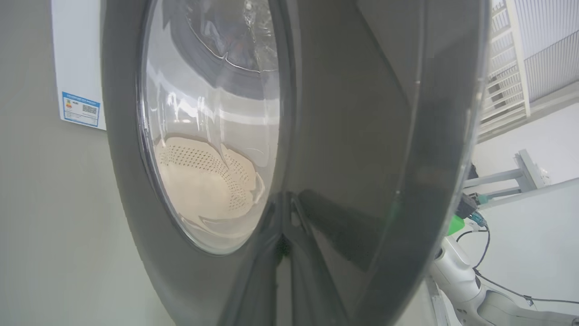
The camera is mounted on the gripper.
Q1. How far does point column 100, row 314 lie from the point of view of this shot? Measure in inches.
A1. Approximately 17.5 in.

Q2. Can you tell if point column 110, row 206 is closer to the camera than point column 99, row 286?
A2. no

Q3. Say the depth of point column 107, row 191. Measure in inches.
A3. Somewhere near 21.1 in.

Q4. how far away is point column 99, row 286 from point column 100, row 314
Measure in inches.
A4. It comes to 2.3 in.

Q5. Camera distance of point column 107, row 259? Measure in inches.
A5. That's 19.2 in.

